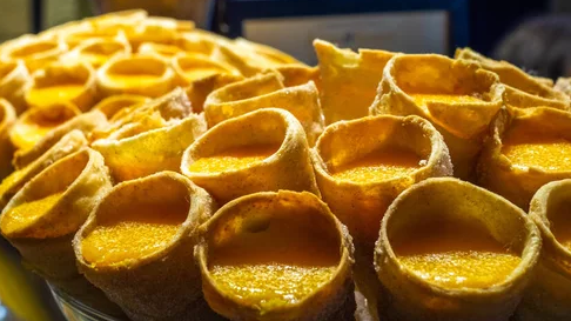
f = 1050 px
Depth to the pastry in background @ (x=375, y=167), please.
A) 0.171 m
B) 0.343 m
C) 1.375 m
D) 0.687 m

B) 0.343 m

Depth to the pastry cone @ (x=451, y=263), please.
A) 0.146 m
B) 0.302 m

B) 0.302 m

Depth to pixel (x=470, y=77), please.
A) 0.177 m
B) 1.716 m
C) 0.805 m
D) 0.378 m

D) 0.378 m

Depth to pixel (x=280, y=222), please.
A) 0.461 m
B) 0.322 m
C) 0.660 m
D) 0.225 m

B) 0.322 m

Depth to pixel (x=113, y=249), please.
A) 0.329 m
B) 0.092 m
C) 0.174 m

A) 0.329 m

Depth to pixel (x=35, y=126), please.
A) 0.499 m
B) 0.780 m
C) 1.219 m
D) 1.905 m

A) 0.499 m

